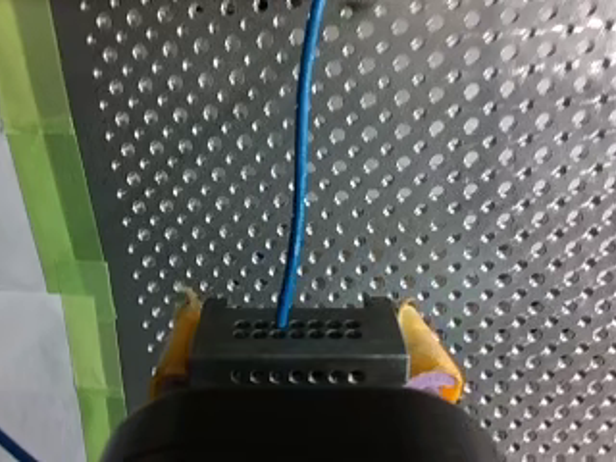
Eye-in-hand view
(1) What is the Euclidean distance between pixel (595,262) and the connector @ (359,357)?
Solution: Approximately 31.3 cm.
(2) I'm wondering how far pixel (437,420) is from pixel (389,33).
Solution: Approximately 29.7 cm.
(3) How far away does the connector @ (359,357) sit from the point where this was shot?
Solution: Approximately 10.4 cm.
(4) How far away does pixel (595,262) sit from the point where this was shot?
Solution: Approximately 36.8 cm.
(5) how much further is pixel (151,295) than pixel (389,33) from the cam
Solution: Approximately 7.4 cm.
